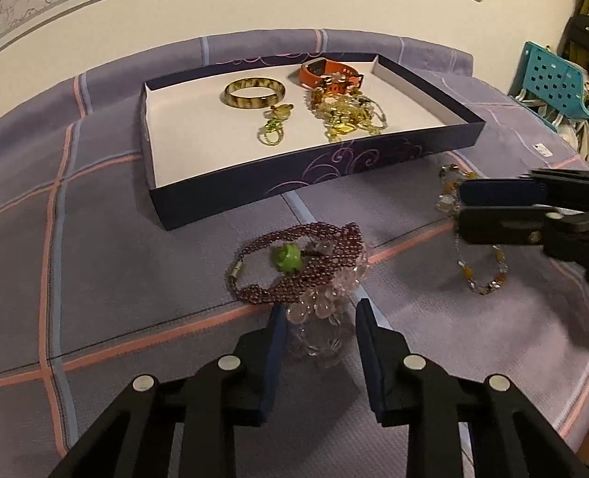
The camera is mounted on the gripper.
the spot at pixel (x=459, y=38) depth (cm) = 44.3
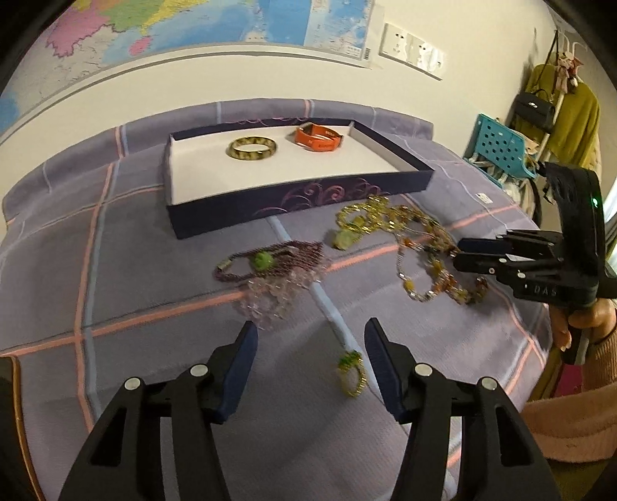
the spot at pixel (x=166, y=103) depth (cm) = 26.6
